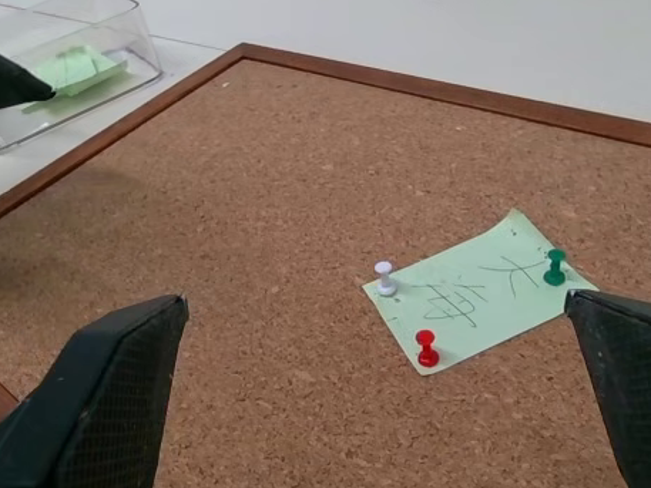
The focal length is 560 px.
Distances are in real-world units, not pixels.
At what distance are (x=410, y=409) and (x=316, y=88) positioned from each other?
9.16 inches

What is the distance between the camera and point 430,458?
6.68 inches

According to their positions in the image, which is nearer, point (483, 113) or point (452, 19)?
point (483, 113)

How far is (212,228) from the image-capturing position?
0.269 meters

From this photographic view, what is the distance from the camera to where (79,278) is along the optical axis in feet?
0.842

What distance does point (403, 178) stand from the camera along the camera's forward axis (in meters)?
0.275

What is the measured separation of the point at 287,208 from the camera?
0.272 meters

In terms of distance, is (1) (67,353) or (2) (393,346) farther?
(2) (393,346)

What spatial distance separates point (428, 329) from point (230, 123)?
0.198 m

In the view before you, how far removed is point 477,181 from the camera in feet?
0.867

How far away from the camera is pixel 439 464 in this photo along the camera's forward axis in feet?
0.552

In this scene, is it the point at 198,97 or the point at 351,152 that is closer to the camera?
the point at 351,152

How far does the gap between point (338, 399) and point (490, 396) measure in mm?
51

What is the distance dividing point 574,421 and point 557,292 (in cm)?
5.3

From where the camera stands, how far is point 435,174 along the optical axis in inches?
10.74

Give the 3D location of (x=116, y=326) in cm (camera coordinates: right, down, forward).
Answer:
(-2.9, 1.2, 7.7)

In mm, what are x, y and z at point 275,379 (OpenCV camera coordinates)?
(-18, 49, 200)
